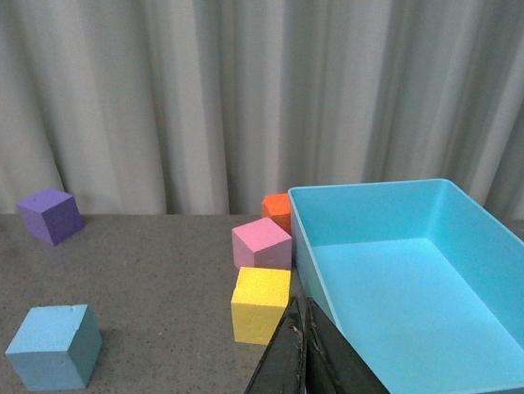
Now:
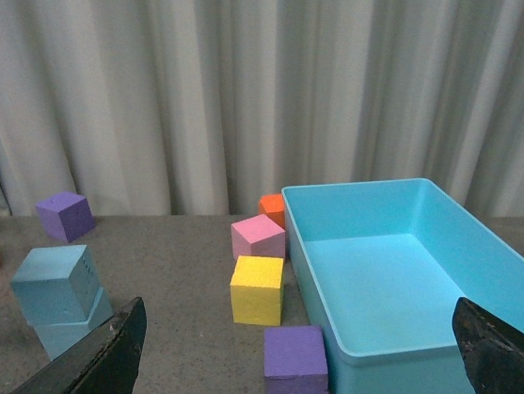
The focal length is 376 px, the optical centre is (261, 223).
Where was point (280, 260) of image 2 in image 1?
[287, 273]
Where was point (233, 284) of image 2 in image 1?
[235, 301]
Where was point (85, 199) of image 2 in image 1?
[71, 197]
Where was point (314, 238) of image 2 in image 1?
[323, 242]
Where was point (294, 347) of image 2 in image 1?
hidden
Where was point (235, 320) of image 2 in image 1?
[236, 339]
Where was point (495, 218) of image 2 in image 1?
[516, 220]
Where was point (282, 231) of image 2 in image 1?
[288, 237]
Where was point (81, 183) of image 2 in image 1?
[68, 179]
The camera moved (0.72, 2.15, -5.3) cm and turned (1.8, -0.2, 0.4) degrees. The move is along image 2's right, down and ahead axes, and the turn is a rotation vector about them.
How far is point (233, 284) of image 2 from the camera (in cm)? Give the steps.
In image 1: (235, 301)
Lens distortion: small
Corrected for the turn = (235, 301) rotated by (-1.8, 0.2, -0.4) degrees = (237, 314)
Parallax in y = 314 − 284 = 30 px
Pixels from centre = 314 − 223 = 91 px
Depth = (focal length × move down − pixels from centre × move ahead) ÷ parallax = (376 × 2.15 − 91 × (-5.3)) ÷ 30 = (808.4 − (-482.3)) ÷ 30 = 1290.7 ÷ 30 = 43.0 cm
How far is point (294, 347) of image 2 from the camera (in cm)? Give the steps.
In image 1: hidden, so can't triangulate
Depth by eye ≈ 35.9 cm
